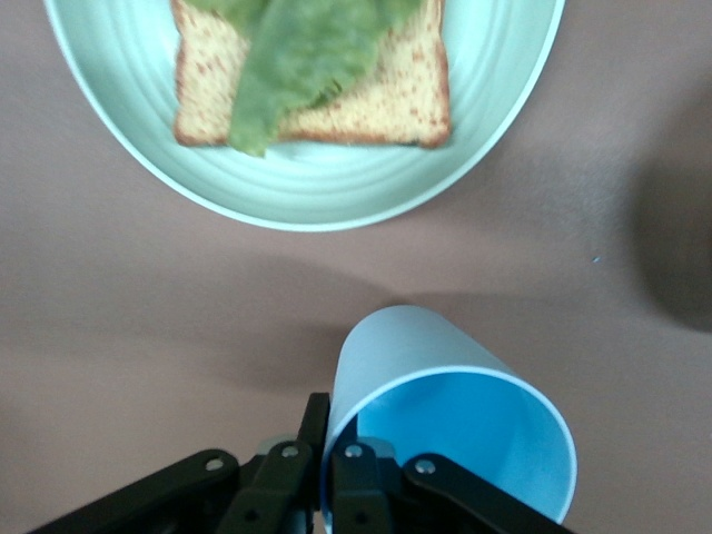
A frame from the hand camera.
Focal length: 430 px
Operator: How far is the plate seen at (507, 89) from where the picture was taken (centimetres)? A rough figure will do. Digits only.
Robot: 17
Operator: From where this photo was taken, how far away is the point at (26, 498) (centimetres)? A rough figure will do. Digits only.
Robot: 26
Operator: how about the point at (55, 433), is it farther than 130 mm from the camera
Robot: Yes
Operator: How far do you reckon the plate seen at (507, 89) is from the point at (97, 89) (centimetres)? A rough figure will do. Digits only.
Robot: 17
